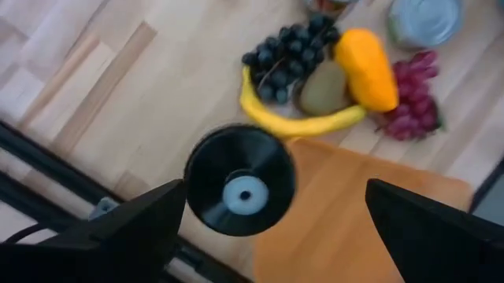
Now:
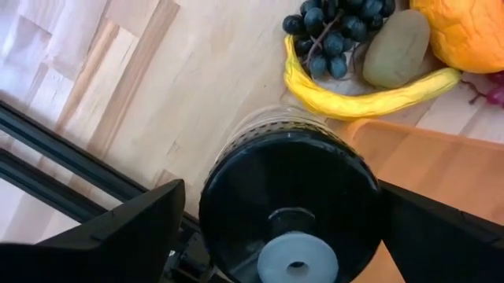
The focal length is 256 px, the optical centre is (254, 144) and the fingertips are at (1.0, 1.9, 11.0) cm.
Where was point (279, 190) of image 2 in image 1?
[236, 159]
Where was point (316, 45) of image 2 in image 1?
[265, 78]
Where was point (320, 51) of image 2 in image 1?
[268, 82]
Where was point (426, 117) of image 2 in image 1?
[345, 140]
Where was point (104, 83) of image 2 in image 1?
[77, 87]
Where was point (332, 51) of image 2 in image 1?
[278, 83]
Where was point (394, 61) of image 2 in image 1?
[321, 97]
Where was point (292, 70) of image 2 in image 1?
[246, 94]
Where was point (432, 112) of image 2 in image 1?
[350, 137]
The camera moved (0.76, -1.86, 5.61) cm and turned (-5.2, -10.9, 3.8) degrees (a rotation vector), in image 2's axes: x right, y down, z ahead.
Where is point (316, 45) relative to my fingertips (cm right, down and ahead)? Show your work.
Match in image 1: (265, 78)
Lens distortion: small
Corrected for the turn = (265, 78) rotated by (5.2, 10.9, -3.8) degrees = (310, 48)
Disparity in x = 310 - 316 = -6 px, too small to triangulate
Estimated depth: about 23.9 cm
Right of the camera = (x - centre x) * depth / focal length = (316 - 254) * 23.9 / 256 = 5.8 cm
Down from the camera = (y - centre y) * depth / focal length = (45 - 144) * 23.9 / 256 = -9.2 cm
From the fingertips = (right, down, depth) - fingertips = (5.8, -9.2, 23.9) - (1.0, 1.9, 11.0) = (4.8, -11.1, 12.9) cm
Would closing now pinch that exact spot? no
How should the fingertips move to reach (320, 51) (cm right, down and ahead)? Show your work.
Match in image 1: (268, 82)
Lens distortion: small
Corrected for the turn = (268, 82) rotated by (5.2, 10.9, -3.8) degrees = (314, 52)
Disparity in x = 314 - 320 = -6 px, too small to triangulate
Estimated depth: about 23.9 cm
Right of the camera = (x - centre x) * depth / focal length = (320 - 254) * 23.9 / 256 = 6.2 cm
Down from the camera = (y - centre y) * depth / focal length = (51 - 144) * 23.9 / 256 = -8.7 cm
From the fingertips = (right, down, depth) - fingertips = (6.2, -8.7, 23.9) - (1.0, 1.9, 11.0) = (5.2, -10.6, 12.9) cm
Would closing now pinch that exact spot? no
